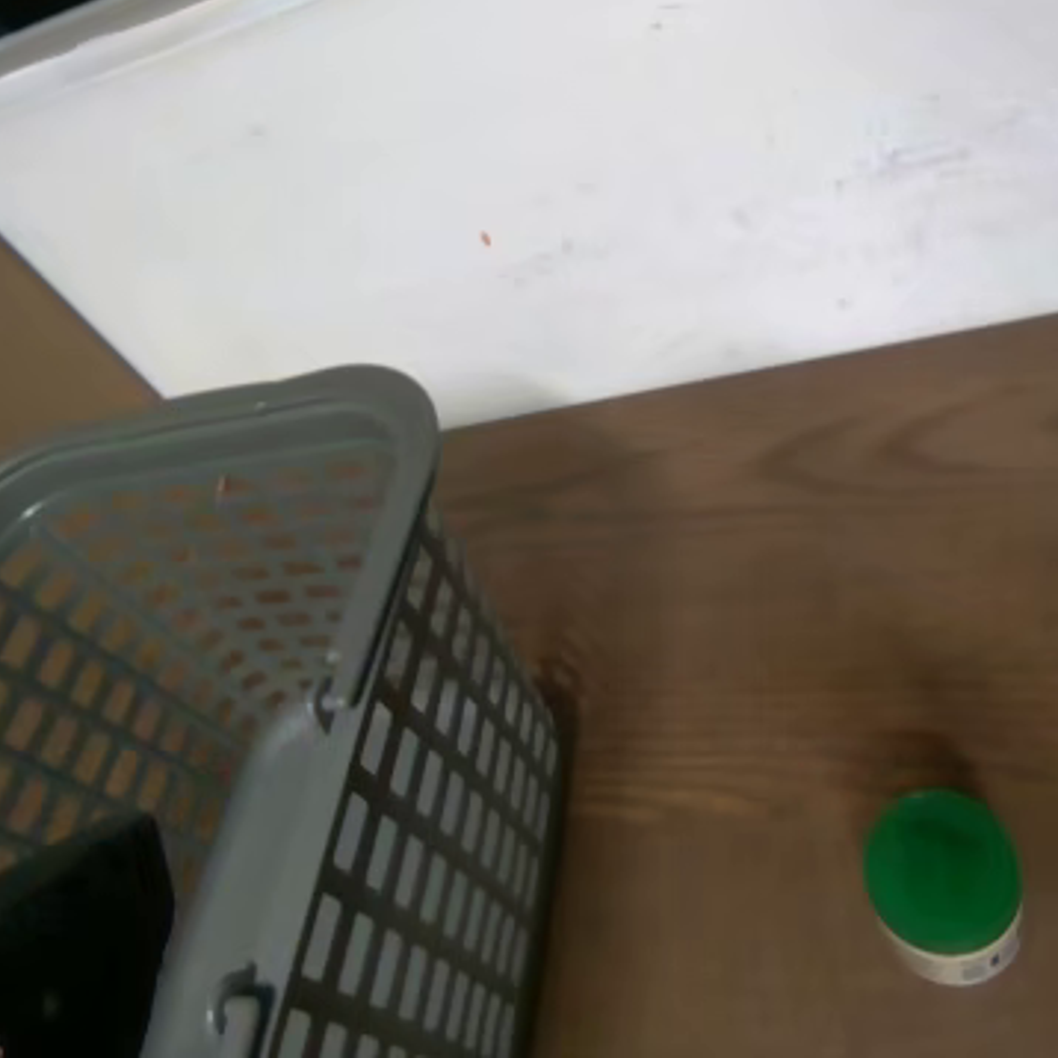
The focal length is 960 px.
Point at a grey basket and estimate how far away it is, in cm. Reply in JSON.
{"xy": [178, 633], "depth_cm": 57.8}
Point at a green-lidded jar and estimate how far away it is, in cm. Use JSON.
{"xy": [941, 852], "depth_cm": 41.6}
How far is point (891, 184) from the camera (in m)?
0.609
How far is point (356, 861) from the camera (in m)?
0.337
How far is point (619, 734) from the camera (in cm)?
59.6
